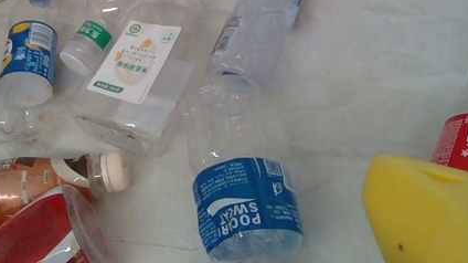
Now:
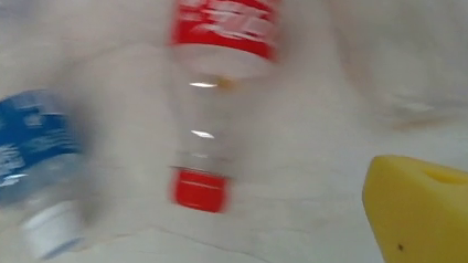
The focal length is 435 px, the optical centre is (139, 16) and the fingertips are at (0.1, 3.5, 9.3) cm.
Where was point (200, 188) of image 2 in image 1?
out of view
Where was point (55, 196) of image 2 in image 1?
out of view
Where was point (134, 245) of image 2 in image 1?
out of view
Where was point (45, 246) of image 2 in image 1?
out of view
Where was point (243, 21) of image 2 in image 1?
out of view
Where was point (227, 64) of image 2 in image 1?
out of view
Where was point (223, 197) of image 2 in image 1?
out of view
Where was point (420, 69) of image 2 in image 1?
out of view
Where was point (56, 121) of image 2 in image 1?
[290, 197]
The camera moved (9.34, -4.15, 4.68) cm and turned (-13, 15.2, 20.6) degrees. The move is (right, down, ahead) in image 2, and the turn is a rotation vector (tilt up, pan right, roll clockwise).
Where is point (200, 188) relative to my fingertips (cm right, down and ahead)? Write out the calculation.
Match in image 1: out of view, so can't triangulate
Estimated depth ≈ 22.0 cm
Right of the camera = (x − centre x) × depth / focal length = (200 − 139) × 22.0 / 435 = 3.1 cm
Down from the camera = (y − centre y) × depth / focal length = (188 − 16) × 22.0 / 435 = 8.7 cm
From the fingertips = (right, down, depth) − fingertips = (3.1, 8.7, 22.0) − (0.1, 3.5, 9.3) = (3.0, 5.2, 12.7) cm
Is that point where the fingertips would close? no
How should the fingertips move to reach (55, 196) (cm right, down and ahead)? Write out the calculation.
Match in image 1: out of view, so can't triangulate
Estimated depth ≈ 25.1 cm
Right of the camera = (x − centre x) × depth / focal length = (55 − 139) × 25.1 / 435 = -4.8 cm
Down from the camera = (y − centre y) × depth / focal length = (196 − 16) × 25.1 / 435 = 10.4 cm
From the fingertips = (right, down, depth) − fingertips = (-4.8, 10.4, 25.1) − (0.1, 3.5, 9.3) = (-4.9, 6.9, 15.8) cm
Is that point where the fingertips would close? no
